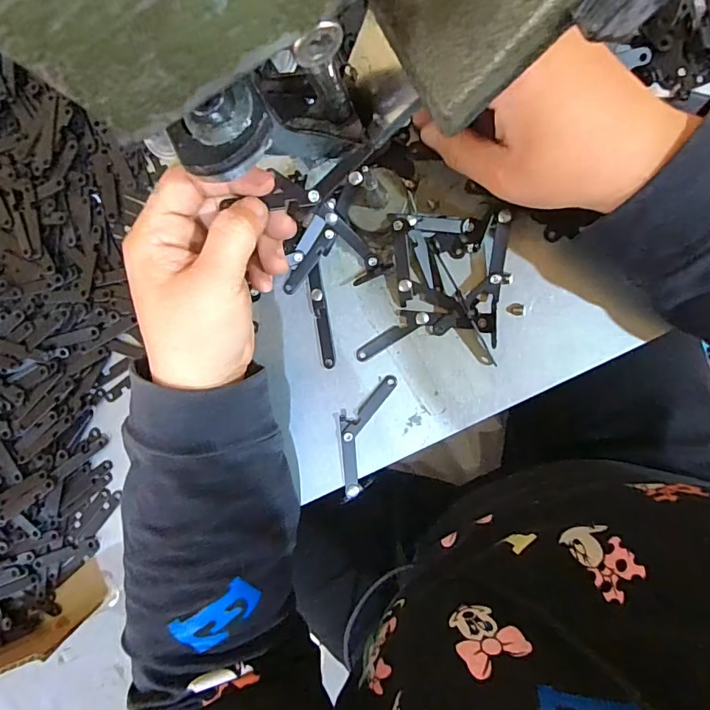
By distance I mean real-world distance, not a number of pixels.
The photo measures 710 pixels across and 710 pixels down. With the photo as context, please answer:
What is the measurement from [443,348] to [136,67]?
0.252 metres

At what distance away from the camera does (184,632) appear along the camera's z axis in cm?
26.6

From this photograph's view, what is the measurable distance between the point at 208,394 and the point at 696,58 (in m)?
0.333

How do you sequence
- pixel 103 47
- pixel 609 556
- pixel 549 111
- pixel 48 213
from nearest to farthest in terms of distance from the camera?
pixel 103 47
pixel 549 111
pixel 609 556
pixel 48 213

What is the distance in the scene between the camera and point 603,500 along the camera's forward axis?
0.329 meters

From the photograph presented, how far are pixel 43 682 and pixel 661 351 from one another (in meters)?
1.781

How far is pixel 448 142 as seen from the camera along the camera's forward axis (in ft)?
0.827

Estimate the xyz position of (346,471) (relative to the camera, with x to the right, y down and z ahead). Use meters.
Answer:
(-0.006, 0.077, 0.316)

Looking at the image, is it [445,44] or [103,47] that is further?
[445,44]

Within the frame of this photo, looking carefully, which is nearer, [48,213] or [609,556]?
[609,556]

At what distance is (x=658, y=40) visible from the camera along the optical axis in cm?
27.2

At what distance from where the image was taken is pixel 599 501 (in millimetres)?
331

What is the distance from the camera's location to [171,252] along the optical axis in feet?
0.747

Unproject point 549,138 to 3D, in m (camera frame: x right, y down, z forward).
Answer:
(0.088, -0.098, 0.215)

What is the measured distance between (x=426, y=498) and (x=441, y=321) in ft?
0.877

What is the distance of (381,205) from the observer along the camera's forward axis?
11.60 inches

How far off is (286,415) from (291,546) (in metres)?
0.084

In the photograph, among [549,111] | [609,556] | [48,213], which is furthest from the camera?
[48,213]

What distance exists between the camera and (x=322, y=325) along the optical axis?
0.315 metres

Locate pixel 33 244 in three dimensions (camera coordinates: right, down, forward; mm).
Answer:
(-228, -79, 338)

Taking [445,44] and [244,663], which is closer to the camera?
[445,44]

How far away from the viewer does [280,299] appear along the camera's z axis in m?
0.321

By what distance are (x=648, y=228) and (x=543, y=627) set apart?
0.723ft
